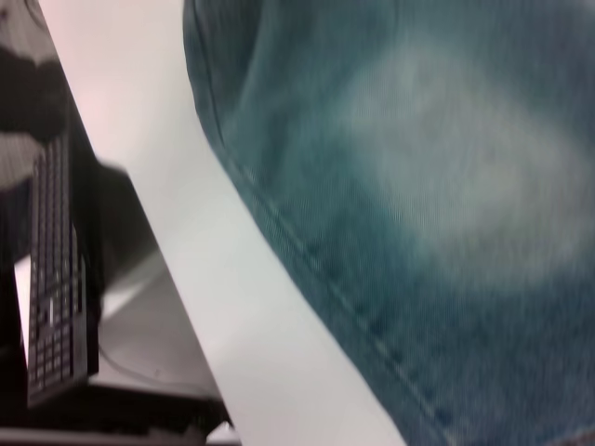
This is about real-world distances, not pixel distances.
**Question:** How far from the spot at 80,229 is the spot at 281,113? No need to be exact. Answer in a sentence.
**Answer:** I'd say 49 centimeters.

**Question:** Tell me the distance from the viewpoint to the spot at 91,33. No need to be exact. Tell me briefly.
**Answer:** About 60 centimeters.

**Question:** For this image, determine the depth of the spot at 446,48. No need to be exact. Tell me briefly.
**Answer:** 33 centimeters, roughly.

